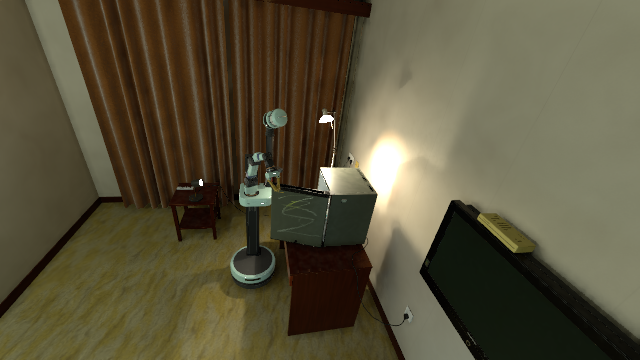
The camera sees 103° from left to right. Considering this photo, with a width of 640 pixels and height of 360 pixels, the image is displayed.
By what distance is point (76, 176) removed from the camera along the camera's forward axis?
281.8 centimetres

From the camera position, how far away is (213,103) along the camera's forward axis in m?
2.73

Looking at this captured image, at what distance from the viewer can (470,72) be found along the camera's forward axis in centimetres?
135.2

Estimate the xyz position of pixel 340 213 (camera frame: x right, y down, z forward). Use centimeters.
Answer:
(14.6, 23.9, 182.1)

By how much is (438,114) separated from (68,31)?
3120mm

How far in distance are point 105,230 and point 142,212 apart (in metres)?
0.41

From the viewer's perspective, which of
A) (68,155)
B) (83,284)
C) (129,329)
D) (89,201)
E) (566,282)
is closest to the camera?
(566,282)

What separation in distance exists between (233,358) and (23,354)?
1440 millimetres

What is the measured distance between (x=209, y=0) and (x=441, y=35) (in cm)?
204.2

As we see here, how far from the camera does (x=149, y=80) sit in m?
2.58

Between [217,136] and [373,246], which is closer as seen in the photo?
[373,246]

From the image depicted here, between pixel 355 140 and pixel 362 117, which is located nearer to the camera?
pixel 362 117

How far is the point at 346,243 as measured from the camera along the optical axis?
199.1 centimetres

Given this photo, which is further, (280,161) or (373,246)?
(280,161)

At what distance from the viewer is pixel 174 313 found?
2.15m

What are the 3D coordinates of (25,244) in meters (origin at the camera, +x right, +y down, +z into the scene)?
(-2.537, 0.556, 2.198)

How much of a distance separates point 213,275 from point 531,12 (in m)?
2.92

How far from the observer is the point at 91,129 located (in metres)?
2.81

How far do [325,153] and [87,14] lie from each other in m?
2.59

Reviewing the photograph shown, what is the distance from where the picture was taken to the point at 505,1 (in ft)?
3.80

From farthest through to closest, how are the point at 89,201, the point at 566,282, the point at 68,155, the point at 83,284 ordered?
the point at 89,201, the point at 68,155, the point at 83,284, the point at 566,282

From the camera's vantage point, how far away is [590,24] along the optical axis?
2.833ft

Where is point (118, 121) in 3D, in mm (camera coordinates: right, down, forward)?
(-2089, -606, 2645)
